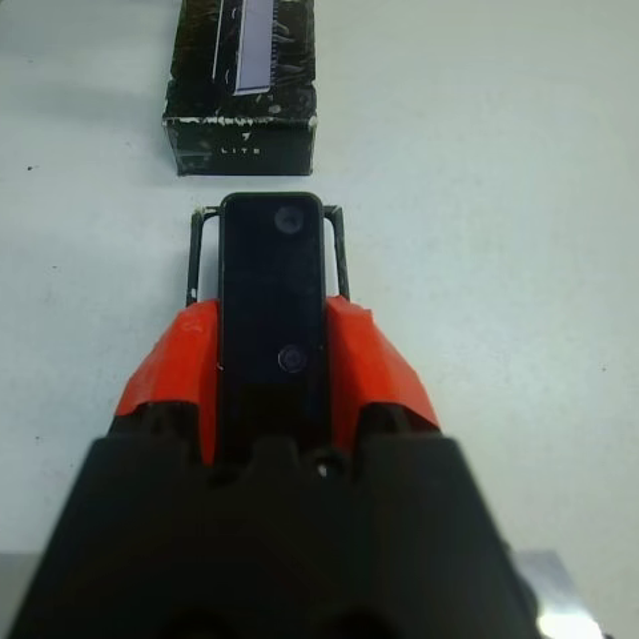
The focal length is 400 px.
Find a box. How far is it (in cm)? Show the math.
Position in the image: (240, 107)
Endpoints: (168, 87), (313, 87)
Size in the image = 313 − 168 = 145 px
Real size ≈ 5.1 cm
Depth = focal length × real size ÷ size in the image = 400 × 5.1 ÷ 145 = 14.1 cm
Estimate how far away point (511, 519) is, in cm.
11.4
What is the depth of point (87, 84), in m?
0.17
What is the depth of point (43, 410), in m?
0.13
